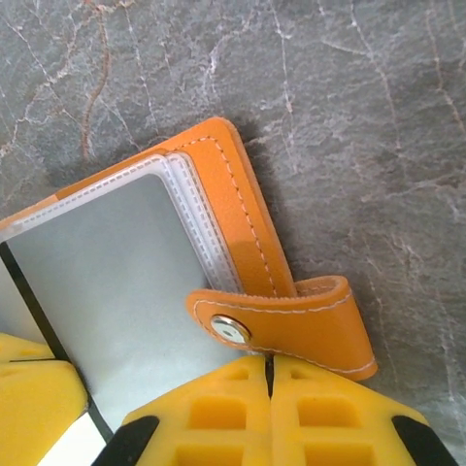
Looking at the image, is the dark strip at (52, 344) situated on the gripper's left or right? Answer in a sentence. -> The side of the gripper that the dark strip at (52, 344) is on is the left.
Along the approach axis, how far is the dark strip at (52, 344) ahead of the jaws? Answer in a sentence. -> Projected onto the approach axis, the distance from the fingertips to the dark strip at (52, 344) comes to 0.8 inches.
